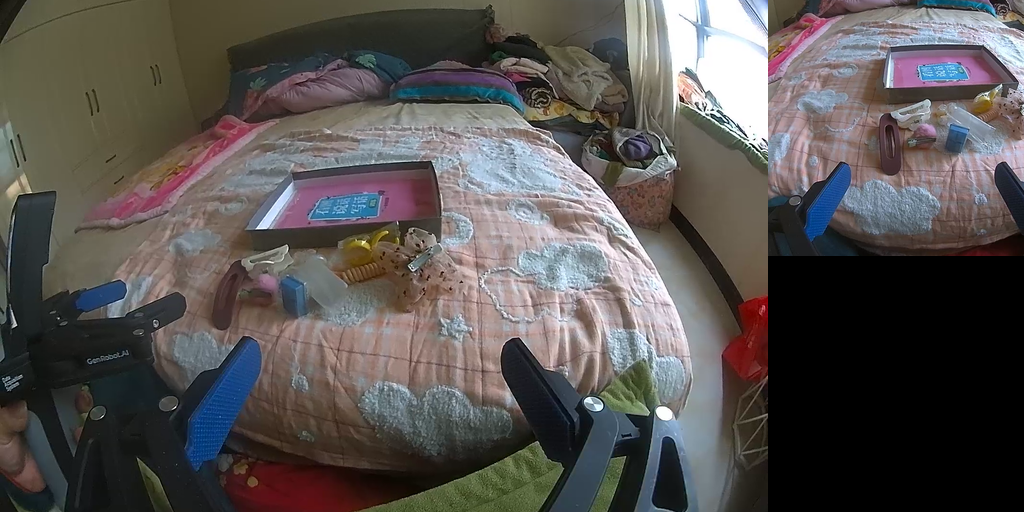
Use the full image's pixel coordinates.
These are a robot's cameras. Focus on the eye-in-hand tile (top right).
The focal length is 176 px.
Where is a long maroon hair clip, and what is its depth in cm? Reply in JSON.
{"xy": [889, 143], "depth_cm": 28.0}
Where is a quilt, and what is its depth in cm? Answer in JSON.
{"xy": [950, 177], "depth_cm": 25.3}
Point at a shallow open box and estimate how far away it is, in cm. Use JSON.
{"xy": [893, 69], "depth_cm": 46.3}
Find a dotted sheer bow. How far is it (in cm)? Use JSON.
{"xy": [1018, 111], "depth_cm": 30.1}
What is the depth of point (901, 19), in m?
0.901
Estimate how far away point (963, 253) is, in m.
0.253
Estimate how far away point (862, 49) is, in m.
0.563
